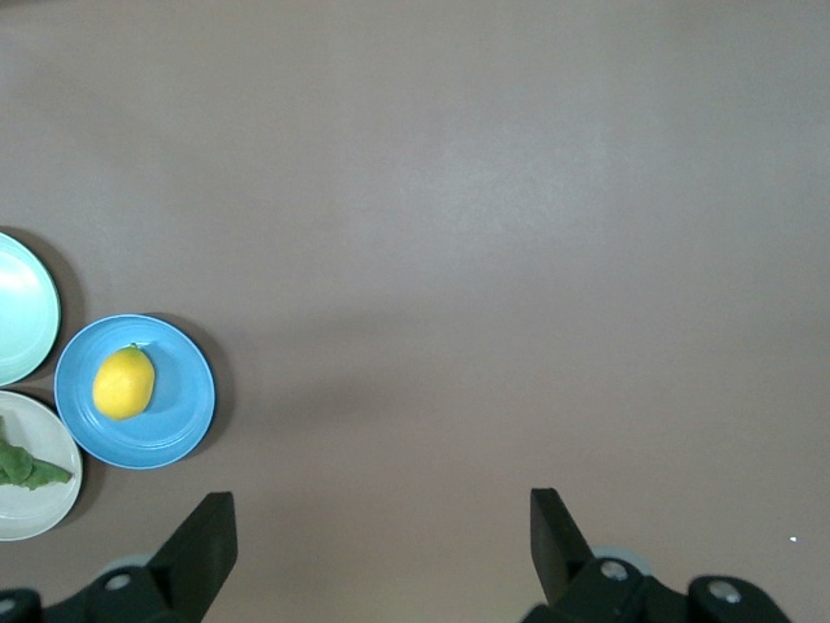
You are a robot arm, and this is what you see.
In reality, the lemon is 3 inches wide.
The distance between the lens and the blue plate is 25 inches.
